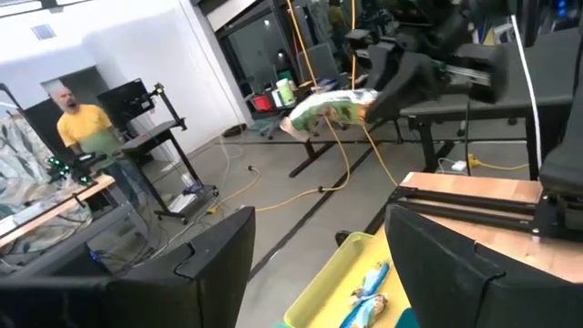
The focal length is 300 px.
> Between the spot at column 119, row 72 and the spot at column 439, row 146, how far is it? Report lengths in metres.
Around 4.470 m, point to point.
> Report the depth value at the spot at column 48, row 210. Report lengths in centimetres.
Approximately 226.7 cm.
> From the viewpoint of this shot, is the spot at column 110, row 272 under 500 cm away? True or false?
True.
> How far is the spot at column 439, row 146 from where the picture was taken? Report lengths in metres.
It's 2.820 m away.
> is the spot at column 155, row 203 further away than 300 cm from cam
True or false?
True.
